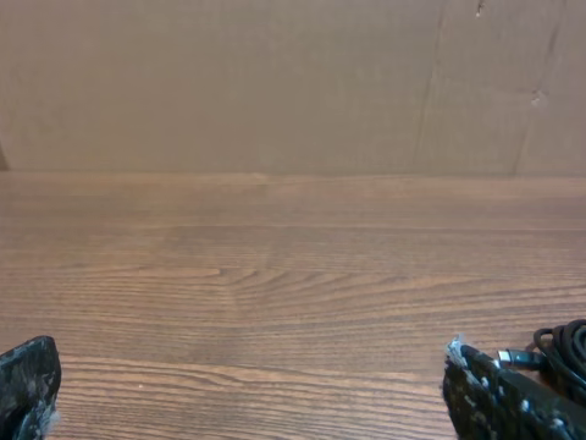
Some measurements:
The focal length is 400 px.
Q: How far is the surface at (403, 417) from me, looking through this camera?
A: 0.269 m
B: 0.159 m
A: A
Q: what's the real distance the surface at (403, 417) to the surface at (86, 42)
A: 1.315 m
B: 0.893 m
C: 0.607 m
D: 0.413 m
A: C
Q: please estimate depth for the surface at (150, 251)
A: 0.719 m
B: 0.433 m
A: B
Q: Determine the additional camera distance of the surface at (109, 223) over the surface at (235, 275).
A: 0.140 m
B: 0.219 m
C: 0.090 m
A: C
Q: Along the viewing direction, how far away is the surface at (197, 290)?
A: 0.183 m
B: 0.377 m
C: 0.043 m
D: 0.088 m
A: B
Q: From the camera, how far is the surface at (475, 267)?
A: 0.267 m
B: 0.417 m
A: B
